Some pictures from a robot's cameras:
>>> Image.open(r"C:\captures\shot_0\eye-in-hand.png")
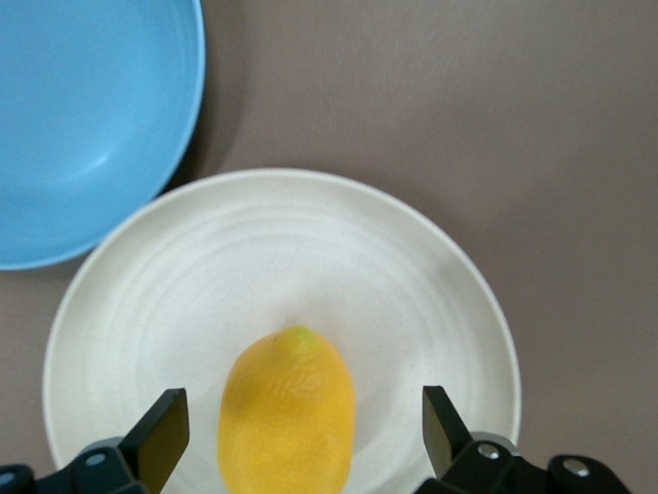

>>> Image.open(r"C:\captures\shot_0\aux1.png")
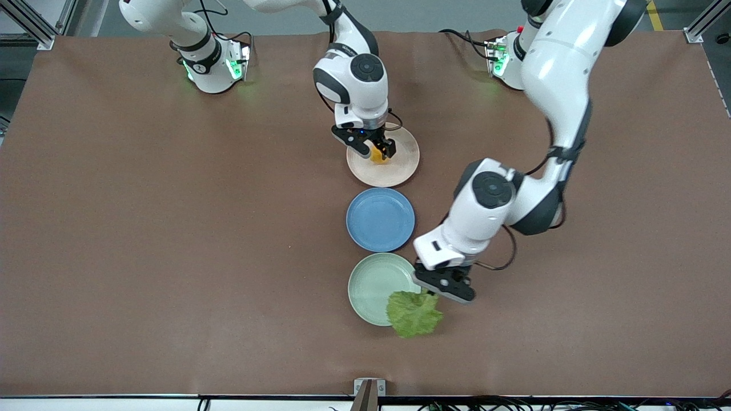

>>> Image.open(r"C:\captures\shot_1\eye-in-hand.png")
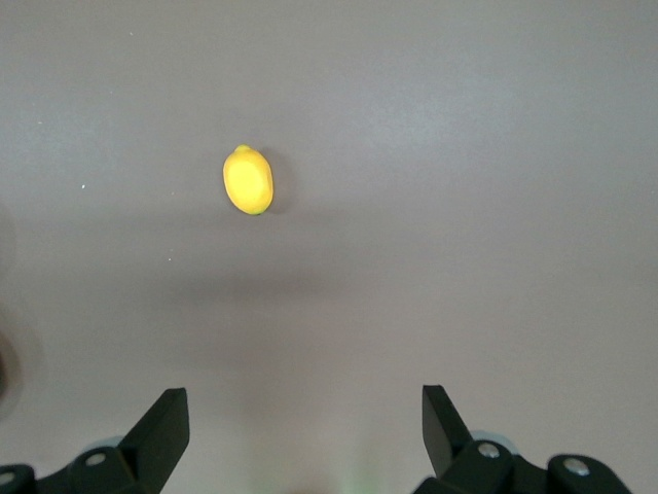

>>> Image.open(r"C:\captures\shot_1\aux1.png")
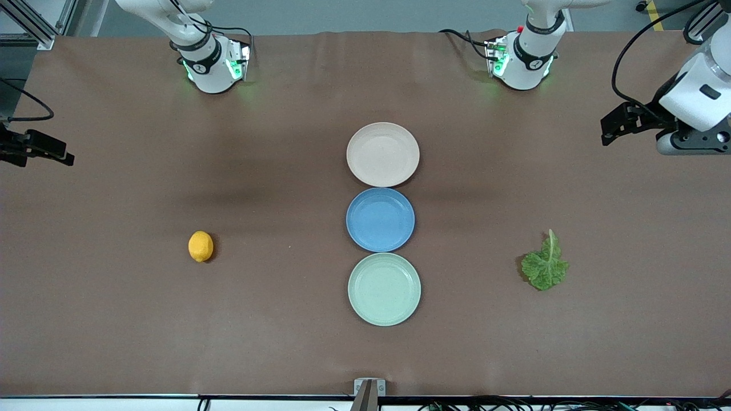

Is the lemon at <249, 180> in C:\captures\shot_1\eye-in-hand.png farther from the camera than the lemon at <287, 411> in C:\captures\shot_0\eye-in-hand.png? yes
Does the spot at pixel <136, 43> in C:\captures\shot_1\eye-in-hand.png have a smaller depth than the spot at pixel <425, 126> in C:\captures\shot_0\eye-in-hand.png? no
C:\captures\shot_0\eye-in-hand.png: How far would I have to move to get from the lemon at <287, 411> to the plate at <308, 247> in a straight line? 76 millimeters
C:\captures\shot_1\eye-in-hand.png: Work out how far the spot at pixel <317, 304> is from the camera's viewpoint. 593 millimeters
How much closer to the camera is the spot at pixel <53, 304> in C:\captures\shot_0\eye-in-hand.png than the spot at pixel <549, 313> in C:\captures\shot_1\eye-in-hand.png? 363 millimeters
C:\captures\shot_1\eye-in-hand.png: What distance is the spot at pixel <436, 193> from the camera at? 548 millimeters
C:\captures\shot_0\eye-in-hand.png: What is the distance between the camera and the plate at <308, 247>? 198 millimeters
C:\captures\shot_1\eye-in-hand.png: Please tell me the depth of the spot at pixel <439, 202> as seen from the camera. 551 millimeters
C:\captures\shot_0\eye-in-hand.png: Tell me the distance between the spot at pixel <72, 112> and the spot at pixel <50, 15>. 45 millimeters
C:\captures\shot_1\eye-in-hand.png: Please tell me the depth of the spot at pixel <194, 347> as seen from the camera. 618 millimeters
